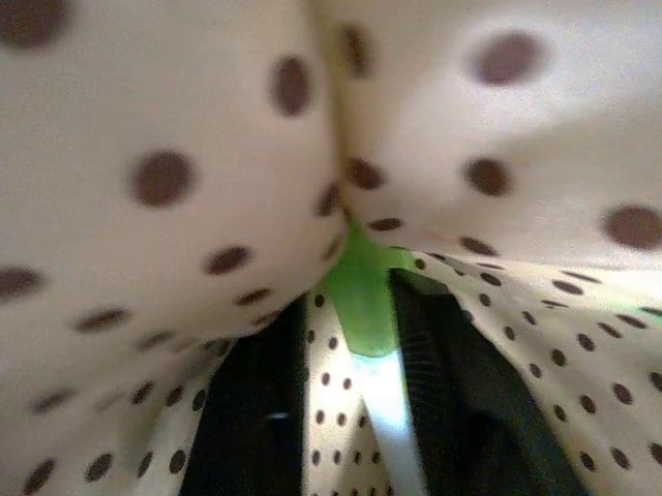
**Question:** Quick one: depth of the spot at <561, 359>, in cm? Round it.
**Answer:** approximately 9 centimeters

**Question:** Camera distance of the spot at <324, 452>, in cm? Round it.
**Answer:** approximately 11 centimeters

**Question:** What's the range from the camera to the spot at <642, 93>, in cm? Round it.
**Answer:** approximately 4 centimeters

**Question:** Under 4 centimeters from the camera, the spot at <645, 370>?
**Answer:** nope

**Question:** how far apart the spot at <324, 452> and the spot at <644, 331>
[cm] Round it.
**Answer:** approximately 8 centimeters

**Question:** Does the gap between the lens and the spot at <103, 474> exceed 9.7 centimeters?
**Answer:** nope

